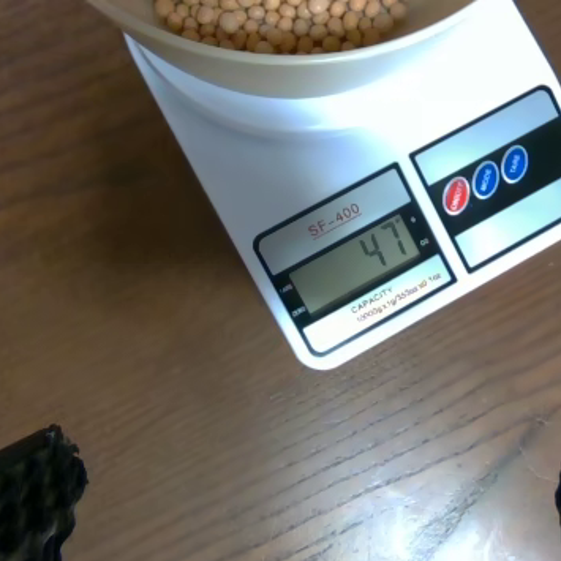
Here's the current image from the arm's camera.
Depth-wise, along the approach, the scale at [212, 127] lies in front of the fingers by 0.147 m.
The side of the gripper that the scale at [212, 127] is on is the left.
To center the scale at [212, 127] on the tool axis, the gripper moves 0.046 m to the left and 0.038 m up.
